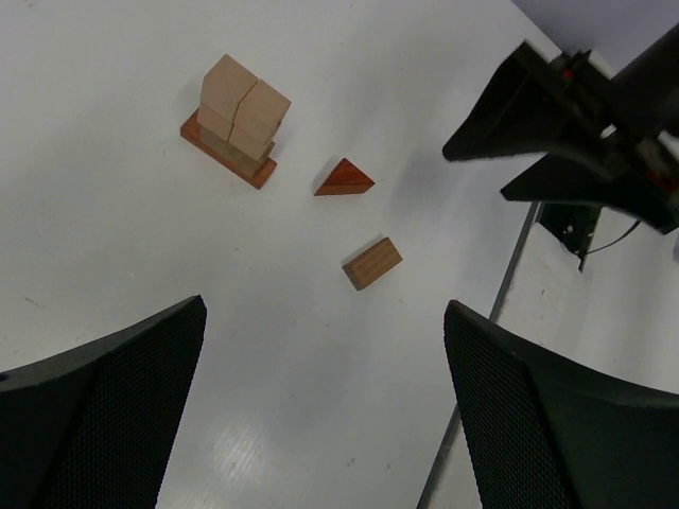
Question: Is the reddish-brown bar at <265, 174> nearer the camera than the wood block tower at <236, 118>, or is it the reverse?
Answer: Of the reddish-brown bar at <265, 174> and the wood block tower at <236, 118>, the camera is closer to the wood block tower.

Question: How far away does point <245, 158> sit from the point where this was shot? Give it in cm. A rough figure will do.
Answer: Along the camera's viewing axis, point <245, 158> is 37 centimeters out.

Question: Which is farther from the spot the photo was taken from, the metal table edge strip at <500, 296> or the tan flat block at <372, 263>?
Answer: Measured from the camera, the farther of the metal table edge strip at <500, 296> and the tan flat block at <372, 263> is the metal table edge strip.

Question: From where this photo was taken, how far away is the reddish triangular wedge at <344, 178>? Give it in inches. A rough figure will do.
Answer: The reddish triangular wedge at <344, 178> has a depth from the camera of 16 inches.

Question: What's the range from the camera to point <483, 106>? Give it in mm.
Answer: In camera coordinates, point <483, 106> has a depth of 276 millimeters.

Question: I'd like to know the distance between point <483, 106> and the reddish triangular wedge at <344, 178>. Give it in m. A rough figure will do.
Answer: Going straight from point <483, 106> to the reddish triangular wedge at <344, 178> covers 0.17 meters.

